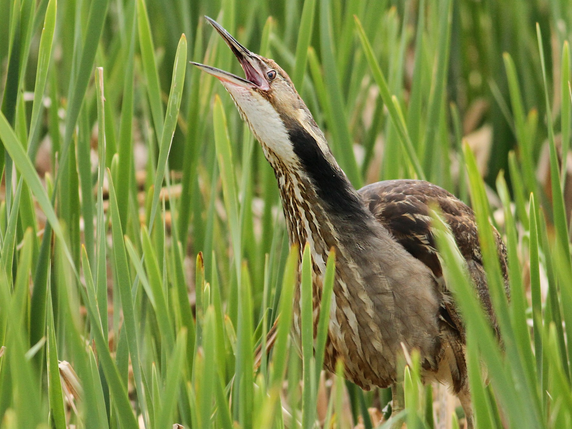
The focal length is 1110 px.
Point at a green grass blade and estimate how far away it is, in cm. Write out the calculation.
Pixel: (100, 214)
Endpoints: (100, 67), (105, 337)
Apparent size = √((105 - 100)² + (337 - 67)²) = 270 px
Real size ≈ 31.0 cm
Depth = focal length · real size / apparent size = 1110 · 31.0 / 270 = 127.4 cm
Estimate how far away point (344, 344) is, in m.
1.57
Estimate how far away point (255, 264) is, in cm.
179.5
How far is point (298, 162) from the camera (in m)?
1.48
